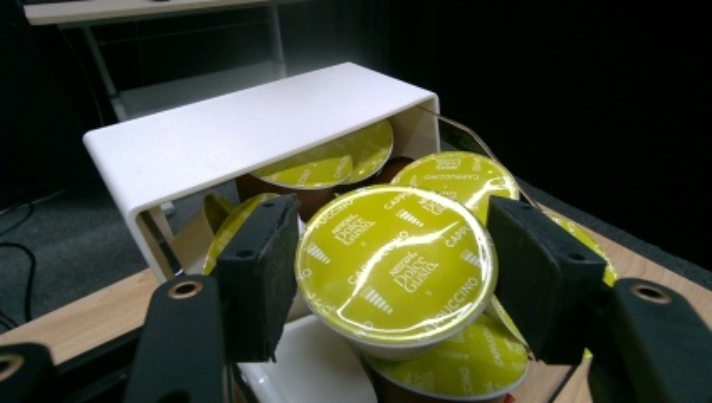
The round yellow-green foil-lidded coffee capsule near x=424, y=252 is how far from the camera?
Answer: 8.6 cm.
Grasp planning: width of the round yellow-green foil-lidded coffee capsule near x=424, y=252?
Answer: 4.5 cm.
